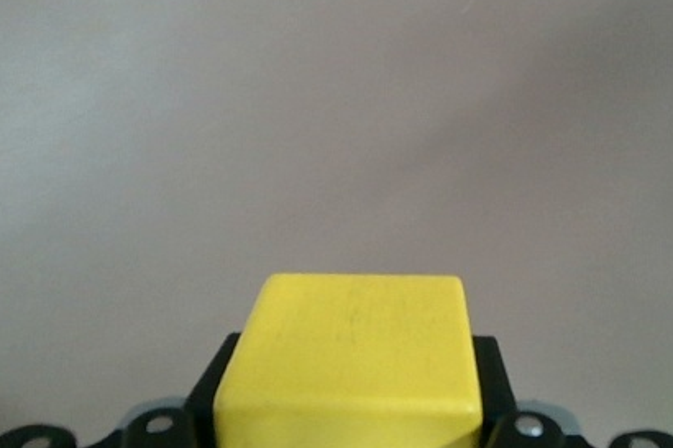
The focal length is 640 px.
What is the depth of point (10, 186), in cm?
45.9
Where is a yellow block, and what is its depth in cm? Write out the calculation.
Position in the image: (347, 402)
Edge pixels: (215, 402), (480, 402)
Size in pixels = 480 - 215 = 265 px
True size ≈ 4.8 cm
Distance from the camera = focal length · true size / size in pixels = 640 · 4.8 / 265 = 11.6 cm
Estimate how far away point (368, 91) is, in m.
0.483
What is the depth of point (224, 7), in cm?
45.6
